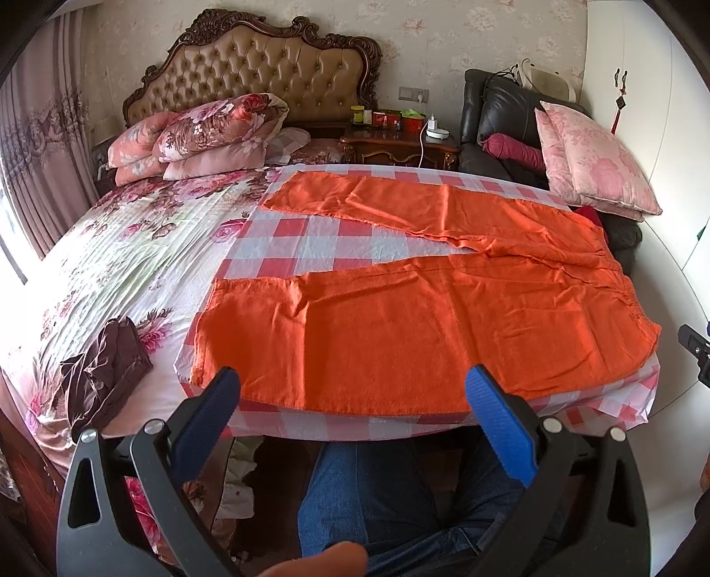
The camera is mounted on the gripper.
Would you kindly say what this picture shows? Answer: The picture shows an orange piece of fabric laid out on a checked cloth beside a bed, with two gripper arms in the foreground.
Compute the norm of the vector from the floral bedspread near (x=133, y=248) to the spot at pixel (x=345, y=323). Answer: 104.8 cm
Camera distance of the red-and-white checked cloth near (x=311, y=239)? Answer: 43.6 cm
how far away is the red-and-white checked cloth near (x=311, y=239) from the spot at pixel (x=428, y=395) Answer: 29.8 cm
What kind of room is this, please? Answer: A bedroom
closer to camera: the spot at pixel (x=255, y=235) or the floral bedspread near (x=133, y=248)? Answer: The spot at pixel (x=255, y=235)
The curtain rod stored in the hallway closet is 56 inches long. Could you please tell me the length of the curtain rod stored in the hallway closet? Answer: 56 inches
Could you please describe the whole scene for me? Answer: This is a bedroom with a floral-covered bed, a tufted headboard in a carved wooden frame, and a dark armchair holding pink cushions. In the foreground, an orange garment or cloth is spread over a checked cloth, with two gripper arms in front of it. A person's legs in blue jeans are visible at the bottom.
